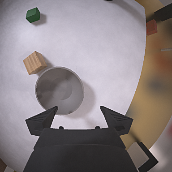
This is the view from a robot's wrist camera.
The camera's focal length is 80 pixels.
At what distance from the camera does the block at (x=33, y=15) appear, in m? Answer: 0.109 metres.
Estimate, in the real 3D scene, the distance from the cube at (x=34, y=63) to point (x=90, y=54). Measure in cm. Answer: That's roughly 12.6 centimetres.
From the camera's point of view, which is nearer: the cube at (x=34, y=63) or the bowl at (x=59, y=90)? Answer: The closer one is the cube.
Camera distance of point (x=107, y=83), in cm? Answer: Looks like 20.0 centimetres.
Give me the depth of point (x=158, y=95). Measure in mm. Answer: Somewhere near 1355 millimetres.
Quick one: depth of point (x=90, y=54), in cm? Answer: Maybe 18.0 centimetres.
